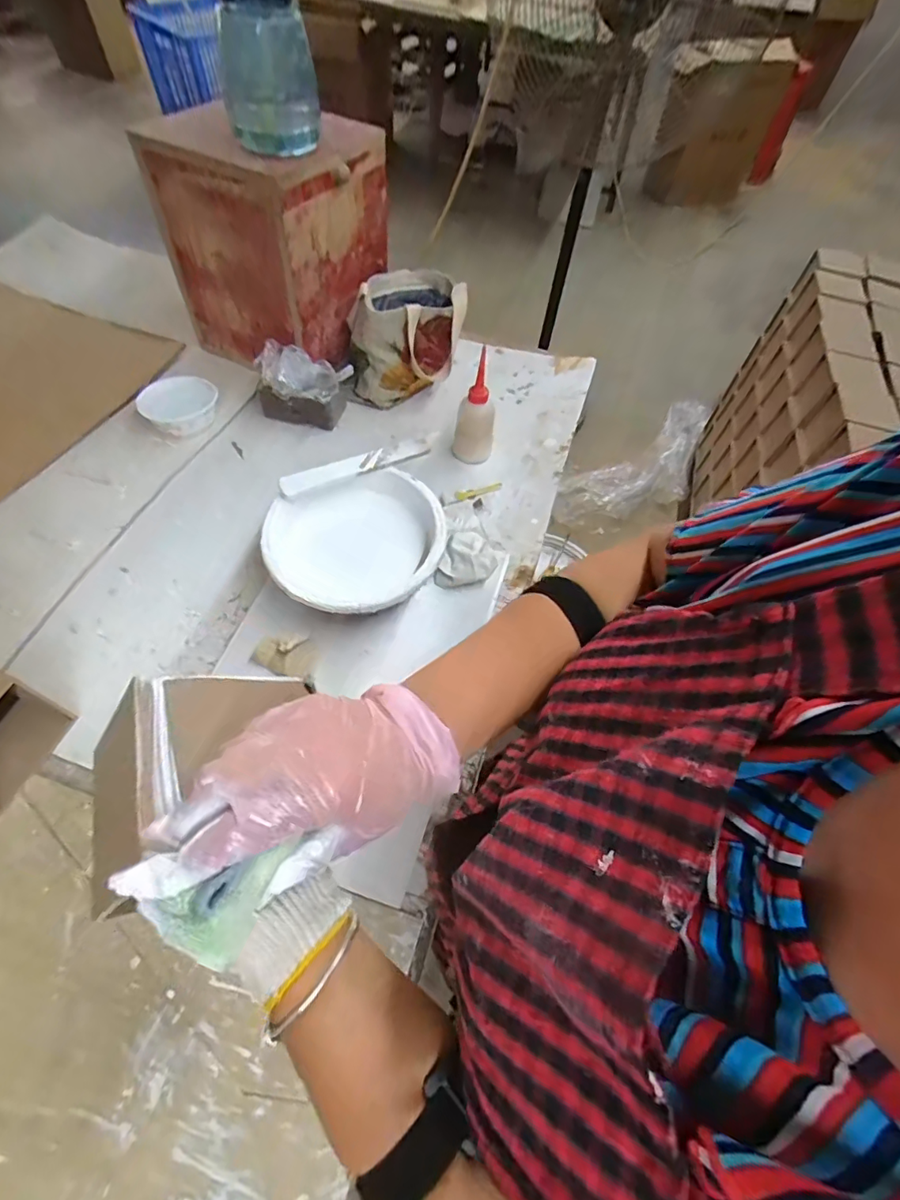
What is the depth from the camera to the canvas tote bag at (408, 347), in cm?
86.4
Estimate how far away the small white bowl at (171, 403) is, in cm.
79.7
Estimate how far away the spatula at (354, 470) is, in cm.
67.5
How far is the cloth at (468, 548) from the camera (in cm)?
69.2
